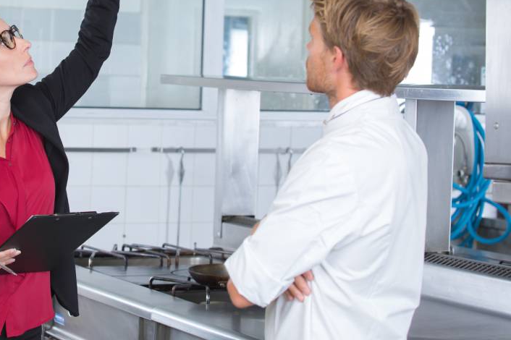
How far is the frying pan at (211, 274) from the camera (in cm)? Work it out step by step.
Endpoints: (189, 275), (228, 275)
Actual span: about 12.4 cm
Span in the image = 228 - 189 = 39 px
Focal length: about 1500 px
Depth = focal length * actual span / span in the image = 1500 * 12.4 / 39 = 476.9 cm
